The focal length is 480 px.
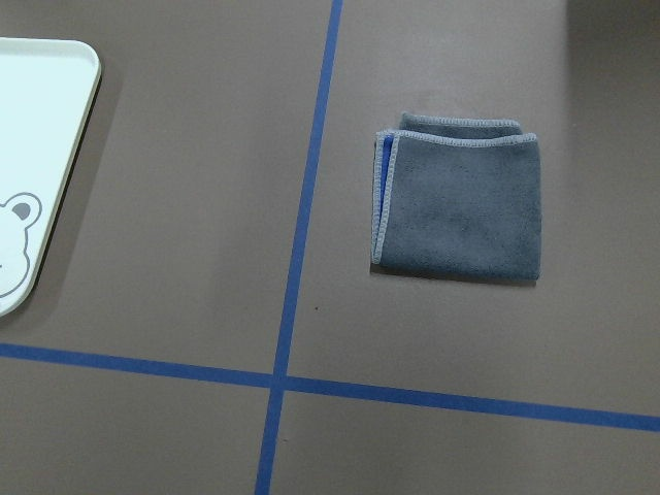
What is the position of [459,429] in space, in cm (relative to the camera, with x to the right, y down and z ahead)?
(8.9, 12.7, 33.0)

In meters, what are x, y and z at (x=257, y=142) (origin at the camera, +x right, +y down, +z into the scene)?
(-0.064, -0.090, 0.414)

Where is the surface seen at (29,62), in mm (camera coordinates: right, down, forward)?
(-290, -177, 457)

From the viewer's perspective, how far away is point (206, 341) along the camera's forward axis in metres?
0.359

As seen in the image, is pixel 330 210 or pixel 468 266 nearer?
pixel 468 266

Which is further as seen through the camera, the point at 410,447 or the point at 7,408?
the point at 7,408

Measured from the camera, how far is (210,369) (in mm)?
352

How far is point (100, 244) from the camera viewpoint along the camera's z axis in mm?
391

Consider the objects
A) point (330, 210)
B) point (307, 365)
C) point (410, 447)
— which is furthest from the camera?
point (330, 210)

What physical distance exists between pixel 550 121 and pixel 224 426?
35.8 cm

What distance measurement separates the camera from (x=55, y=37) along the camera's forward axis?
1.530ft

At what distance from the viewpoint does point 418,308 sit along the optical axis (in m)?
0.359

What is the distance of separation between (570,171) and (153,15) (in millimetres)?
414

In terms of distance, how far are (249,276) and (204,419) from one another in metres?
0.108

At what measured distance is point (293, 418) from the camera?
338mm

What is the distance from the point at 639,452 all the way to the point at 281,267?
0.923 feet

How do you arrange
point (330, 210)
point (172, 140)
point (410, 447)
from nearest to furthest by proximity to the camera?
1. point (410, 447)
2. point (330, 210)
3. point (172, 140)

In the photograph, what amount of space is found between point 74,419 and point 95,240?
0.138 m

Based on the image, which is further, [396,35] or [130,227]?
[396,35]

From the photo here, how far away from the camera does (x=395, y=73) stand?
430mm

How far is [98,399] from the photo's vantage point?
350 millimetres

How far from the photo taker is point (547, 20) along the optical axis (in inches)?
17.37

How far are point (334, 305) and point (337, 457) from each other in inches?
4.17
